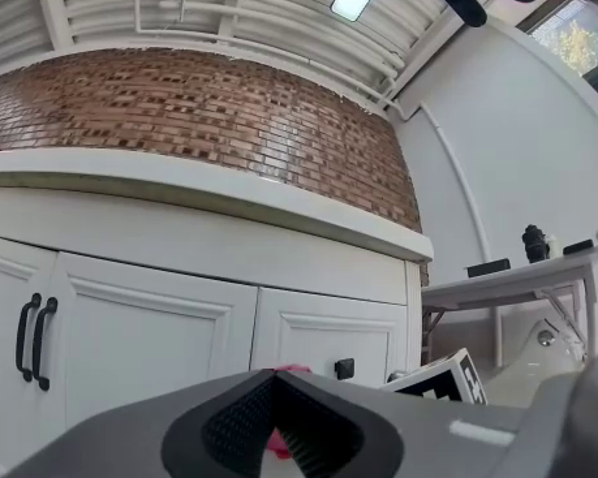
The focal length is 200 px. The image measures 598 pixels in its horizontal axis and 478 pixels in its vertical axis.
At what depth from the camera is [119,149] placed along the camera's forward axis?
67.3 centimetres

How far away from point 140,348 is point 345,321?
28.9 centimetres

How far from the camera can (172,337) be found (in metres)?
0.184

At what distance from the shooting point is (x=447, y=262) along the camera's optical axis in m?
1.125

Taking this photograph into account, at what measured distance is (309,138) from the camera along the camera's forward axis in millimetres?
1153

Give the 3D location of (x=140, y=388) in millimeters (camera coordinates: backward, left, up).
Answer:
(-142, 184, -172)

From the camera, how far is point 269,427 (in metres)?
0.078

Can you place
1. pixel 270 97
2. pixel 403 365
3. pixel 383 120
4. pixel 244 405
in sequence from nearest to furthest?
pixel 244 405, pixel 403 365, pixel 270 97, pixel 383 120

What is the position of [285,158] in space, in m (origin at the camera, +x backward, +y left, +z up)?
(-1.010, 0.060, 0.421)

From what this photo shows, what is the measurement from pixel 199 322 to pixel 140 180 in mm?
193

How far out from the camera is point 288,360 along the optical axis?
0.230 metres

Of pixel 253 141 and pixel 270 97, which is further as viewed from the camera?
pixel 270 97

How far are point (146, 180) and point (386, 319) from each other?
1.381 ft

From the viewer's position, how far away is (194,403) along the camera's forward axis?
0.053 m

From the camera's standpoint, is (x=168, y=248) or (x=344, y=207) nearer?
(x=168, y=248)

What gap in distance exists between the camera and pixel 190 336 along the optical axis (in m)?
0.193

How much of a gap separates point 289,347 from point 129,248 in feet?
0.826

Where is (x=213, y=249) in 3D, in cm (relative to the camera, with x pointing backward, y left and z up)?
(-24.3, 11.3, -1.2)

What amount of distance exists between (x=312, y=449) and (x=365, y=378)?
26.5 centimetres

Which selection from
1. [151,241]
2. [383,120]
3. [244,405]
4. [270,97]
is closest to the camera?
[244,405]

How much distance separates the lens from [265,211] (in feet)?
0.866

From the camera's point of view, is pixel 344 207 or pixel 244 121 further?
pixel 244 121

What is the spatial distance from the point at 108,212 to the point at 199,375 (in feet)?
0.829
